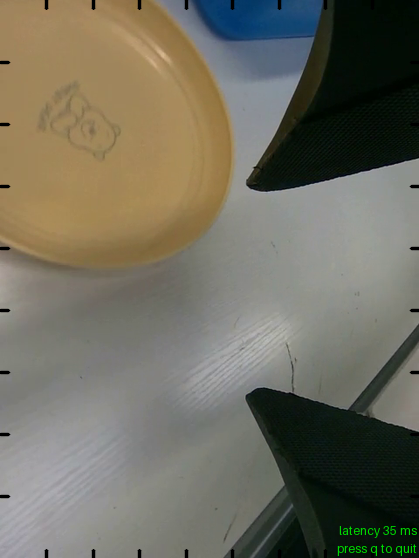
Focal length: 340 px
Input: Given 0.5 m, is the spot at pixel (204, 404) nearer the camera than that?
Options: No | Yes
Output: Yes
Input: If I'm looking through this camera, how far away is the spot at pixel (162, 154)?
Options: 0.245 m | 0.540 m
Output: 0.245 m
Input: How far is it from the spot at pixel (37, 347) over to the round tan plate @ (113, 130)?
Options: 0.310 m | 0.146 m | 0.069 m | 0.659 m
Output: 0.146 m
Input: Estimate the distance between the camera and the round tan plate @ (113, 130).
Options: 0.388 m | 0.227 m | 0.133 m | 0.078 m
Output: 0.227 m
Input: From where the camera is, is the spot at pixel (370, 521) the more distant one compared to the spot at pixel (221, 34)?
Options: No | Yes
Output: No
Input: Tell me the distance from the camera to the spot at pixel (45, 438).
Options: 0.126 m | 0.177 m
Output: 0.177 m
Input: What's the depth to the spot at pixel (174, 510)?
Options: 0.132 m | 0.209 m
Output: 0.209 m
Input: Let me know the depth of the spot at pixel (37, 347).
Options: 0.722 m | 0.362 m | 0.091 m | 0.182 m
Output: 0.182 m
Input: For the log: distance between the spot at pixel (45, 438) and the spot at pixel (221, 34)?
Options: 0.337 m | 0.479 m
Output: 0.337 m
